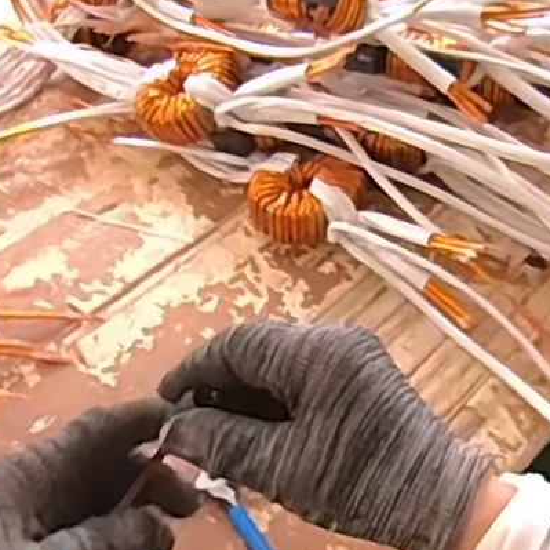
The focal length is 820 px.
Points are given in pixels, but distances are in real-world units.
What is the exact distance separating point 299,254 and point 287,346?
1.097 feet

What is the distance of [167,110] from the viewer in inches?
26.95

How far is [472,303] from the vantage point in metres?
0.599

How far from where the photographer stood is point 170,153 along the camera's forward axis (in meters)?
0.754

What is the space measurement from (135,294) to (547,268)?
322 mm

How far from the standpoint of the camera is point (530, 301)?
23.97 inches

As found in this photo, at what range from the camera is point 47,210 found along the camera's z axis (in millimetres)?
731

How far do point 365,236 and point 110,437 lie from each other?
300mm

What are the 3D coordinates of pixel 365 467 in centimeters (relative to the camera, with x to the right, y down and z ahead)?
(3.5, 7.1, 31.6)

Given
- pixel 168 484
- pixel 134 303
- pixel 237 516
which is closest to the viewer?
pixel 168 484

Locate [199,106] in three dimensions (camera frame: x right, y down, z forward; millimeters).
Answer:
(-62, -139, 677)

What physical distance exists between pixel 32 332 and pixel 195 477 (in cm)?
18.7

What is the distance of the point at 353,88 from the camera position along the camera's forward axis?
0.694 m

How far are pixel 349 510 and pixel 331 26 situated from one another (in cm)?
41.8

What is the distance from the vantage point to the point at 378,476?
316mm

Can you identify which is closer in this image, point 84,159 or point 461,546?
point 461,546

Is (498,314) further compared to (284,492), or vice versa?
(498,314)

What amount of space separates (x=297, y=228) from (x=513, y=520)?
363 mm

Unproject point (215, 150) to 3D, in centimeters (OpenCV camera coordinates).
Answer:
(-5.0, -10.7, 70.9)

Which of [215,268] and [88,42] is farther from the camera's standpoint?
[88,42]

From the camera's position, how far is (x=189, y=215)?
708 mm

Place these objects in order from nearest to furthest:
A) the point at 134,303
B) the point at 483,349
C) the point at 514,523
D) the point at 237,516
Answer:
1. the point at 514,523
2. the point at 237,516
3. the point at 483,349
4. the point at 134,303

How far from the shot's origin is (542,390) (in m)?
0.560
